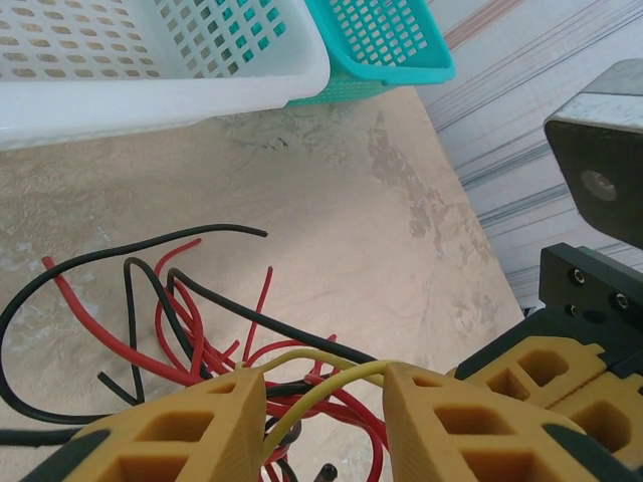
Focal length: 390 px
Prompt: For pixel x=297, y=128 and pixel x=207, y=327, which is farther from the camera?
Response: I think pixel x=297, y=128.

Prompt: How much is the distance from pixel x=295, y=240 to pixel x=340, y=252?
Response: It's about 2.1 inches.

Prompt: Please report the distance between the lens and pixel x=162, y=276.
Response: It's about 9.2 inches away.

